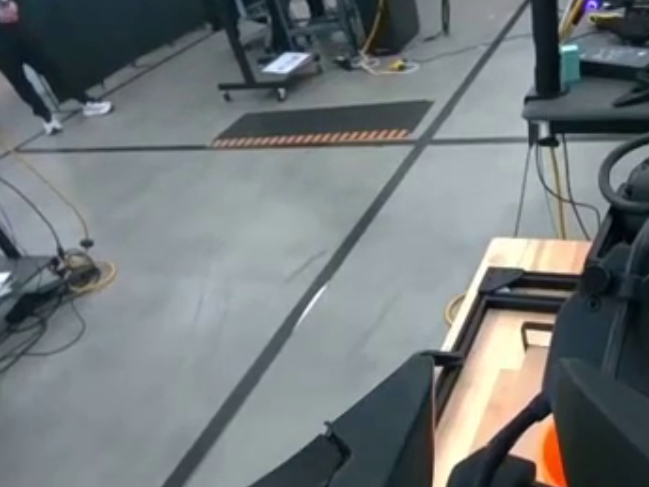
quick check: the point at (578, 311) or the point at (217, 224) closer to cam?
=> the point at (578, 311)
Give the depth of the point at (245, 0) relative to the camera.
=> 16.4 feet
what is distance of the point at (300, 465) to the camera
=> 0.2 feet
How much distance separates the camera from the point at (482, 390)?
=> 2.6 feet
